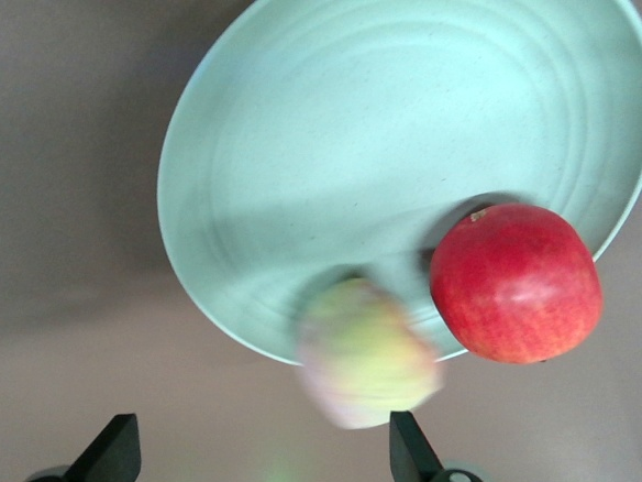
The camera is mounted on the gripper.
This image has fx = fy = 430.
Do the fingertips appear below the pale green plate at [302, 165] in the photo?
yes
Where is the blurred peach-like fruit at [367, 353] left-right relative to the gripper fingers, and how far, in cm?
right: 4.8 centimetres
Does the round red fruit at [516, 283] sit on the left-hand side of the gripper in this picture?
no
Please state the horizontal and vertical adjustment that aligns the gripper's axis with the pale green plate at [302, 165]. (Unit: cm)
right: 1.6 centimetres; up: 10.3 centimetres
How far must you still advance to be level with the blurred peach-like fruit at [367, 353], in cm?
about 4.8 centimetres
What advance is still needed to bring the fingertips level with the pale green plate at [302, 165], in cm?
about 5.4 centimetres
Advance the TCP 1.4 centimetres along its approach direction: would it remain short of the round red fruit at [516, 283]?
yes
